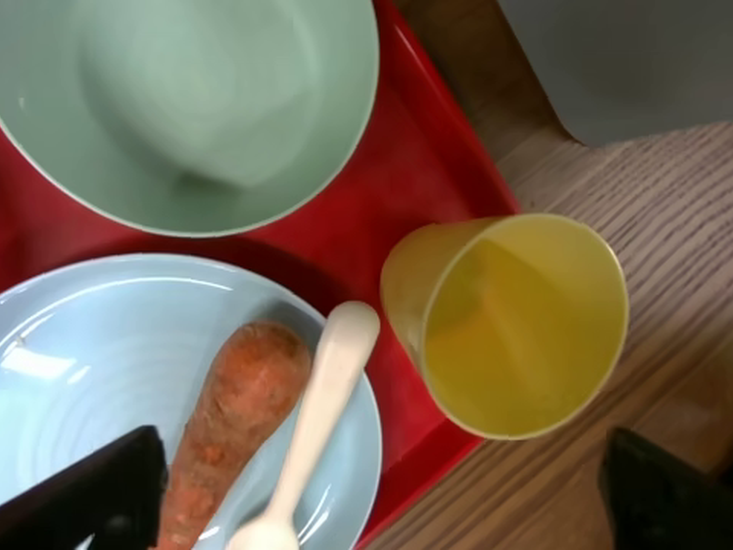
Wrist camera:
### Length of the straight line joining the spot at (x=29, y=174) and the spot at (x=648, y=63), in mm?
233 millimeters

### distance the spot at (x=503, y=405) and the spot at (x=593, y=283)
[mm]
55 millimeters

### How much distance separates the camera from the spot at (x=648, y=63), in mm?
177 millimeters

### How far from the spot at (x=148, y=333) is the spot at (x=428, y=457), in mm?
141 millimeters

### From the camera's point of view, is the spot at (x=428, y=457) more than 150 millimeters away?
yes

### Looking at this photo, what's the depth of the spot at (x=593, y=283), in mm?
173 millimeters

